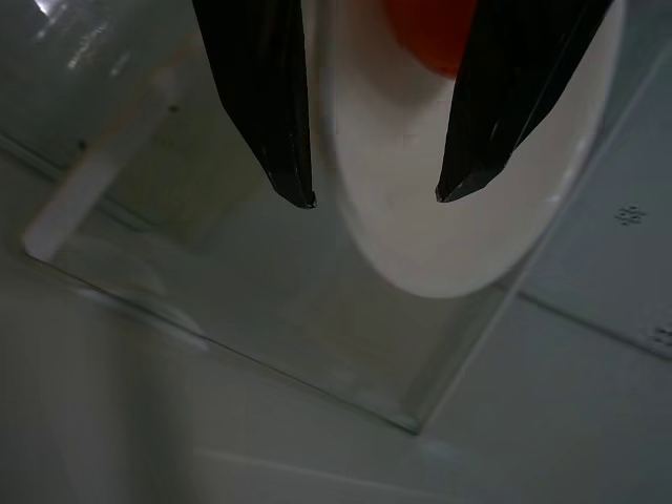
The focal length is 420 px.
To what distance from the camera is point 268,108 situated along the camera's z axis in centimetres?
7.3

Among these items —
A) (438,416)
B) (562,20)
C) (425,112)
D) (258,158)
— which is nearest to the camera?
(562,20)

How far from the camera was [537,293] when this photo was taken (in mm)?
292

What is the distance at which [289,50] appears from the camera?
6.6 centimetres

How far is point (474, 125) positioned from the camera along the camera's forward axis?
0.259ft

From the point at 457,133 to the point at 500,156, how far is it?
1.0 centimetres

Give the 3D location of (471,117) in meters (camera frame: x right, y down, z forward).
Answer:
(0.026, -0.027, 0.079)

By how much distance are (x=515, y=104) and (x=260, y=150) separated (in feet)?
0.153

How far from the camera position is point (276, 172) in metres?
0.086

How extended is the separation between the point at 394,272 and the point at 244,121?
7.6 centimetres

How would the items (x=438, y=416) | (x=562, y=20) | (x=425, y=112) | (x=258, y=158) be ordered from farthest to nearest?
(x=438, y=416), (x=425, y=112), (x=258, y=158), (x=562, y=20)

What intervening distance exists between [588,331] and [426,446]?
12.8 cm

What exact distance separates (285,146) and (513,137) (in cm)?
4.3

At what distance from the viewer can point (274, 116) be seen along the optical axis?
2.92 inches

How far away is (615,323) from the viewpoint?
25.8 centimetres

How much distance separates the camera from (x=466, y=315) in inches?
12.23

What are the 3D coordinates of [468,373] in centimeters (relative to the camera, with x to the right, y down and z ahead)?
(9.2, 7.9, 28.7)

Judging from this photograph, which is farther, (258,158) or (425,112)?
(425,112)

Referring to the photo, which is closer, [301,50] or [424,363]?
[301,50]

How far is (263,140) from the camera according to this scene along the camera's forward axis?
79mm

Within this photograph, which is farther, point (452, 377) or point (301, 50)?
point (452, 377)

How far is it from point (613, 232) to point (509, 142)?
0.263 metres

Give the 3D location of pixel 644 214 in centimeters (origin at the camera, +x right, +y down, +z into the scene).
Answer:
(21.2, -3.1, 28.3)
